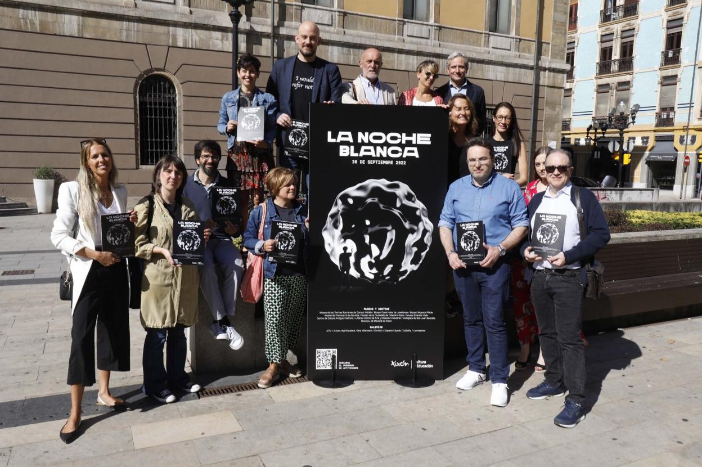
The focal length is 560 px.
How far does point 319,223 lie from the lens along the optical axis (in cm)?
475

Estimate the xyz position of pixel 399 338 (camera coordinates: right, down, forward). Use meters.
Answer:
(0.43, 0.93, 4.94)

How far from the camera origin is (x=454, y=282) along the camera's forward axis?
4949 mm

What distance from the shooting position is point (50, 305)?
7207 millimetres

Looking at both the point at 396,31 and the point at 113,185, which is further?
the point at 396,31

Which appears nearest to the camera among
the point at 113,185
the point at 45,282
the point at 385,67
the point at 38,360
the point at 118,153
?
the point at 113,185

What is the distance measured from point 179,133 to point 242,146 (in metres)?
13.9

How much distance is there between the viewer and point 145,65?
57.9ft

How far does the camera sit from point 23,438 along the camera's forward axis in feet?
12.6

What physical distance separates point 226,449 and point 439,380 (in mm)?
2082

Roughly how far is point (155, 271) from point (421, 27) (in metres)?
20.0

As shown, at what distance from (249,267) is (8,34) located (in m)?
15.7

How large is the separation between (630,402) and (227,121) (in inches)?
181

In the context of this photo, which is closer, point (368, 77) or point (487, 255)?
point (487, 255)

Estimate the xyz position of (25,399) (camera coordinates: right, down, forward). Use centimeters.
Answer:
(-262, 134, 448)

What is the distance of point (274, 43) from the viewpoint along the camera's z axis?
62.8 ft

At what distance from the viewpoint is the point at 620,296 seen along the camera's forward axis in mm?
6574

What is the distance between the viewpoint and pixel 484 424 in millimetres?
4219

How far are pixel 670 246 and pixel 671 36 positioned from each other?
41.8 metres

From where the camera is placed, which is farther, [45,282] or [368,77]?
[45,282]

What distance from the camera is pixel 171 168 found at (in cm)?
433

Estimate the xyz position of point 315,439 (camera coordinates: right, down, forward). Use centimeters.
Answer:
(-25, 145, 392)

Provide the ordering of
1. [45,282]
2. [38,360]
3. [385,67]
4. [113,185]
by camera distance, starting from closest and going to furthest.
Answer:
[113,185]
[38,360]
[45,282]
[385,67]
